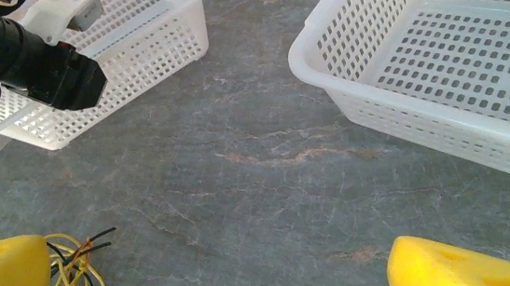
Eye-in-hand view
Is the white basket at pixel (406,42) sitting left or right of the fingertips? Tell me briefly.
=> Measured against the claw, the white basket at pixel (406,42) lies right.
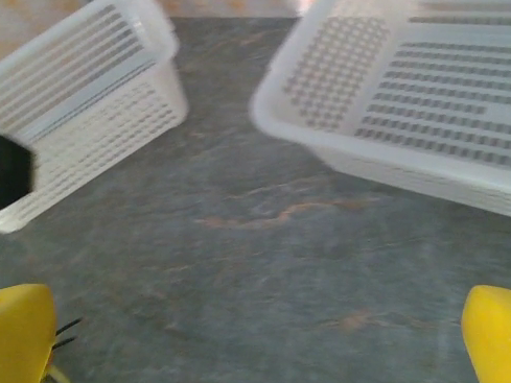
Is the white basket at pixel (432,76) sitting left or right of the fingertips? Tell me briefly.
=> Measured against the claw, the white basket at pixel (432,76) lies right.
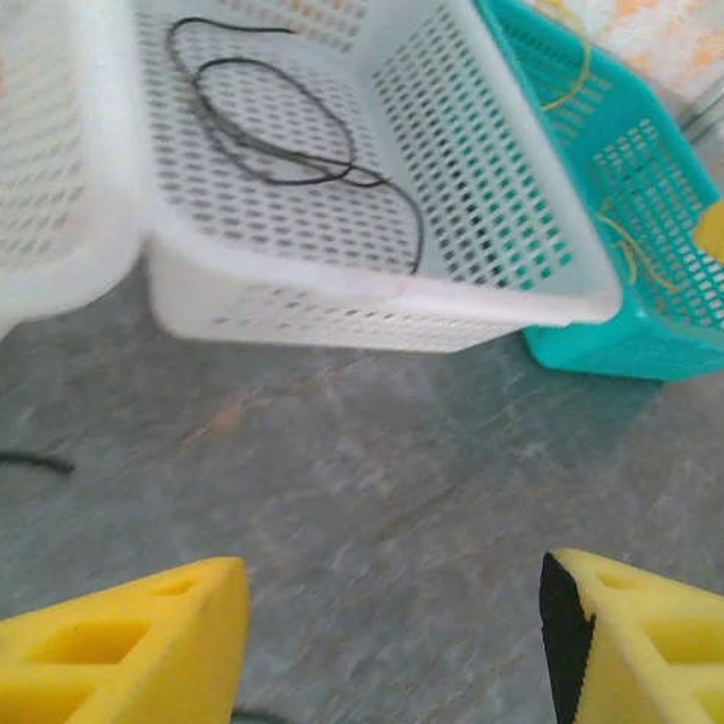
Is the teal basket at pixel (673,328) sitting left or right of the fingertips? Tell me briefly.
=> Measured against the claw, the teal basket at pixel (673,328) lies right.
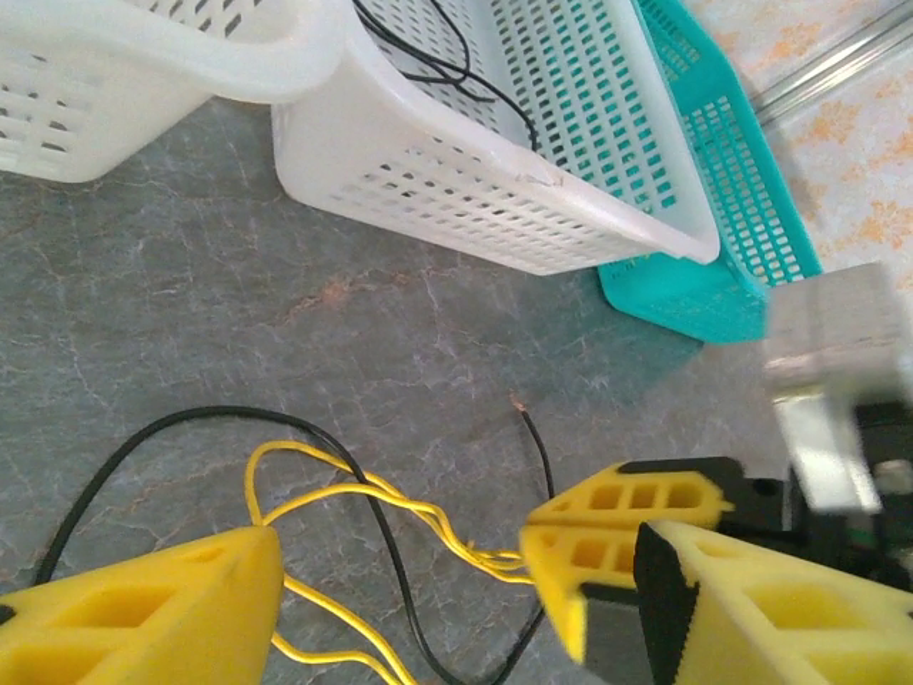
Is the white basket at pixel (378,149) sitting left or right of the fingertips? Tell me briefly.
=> Measured against the claw, the white basket at pixel (378,149) lies left.
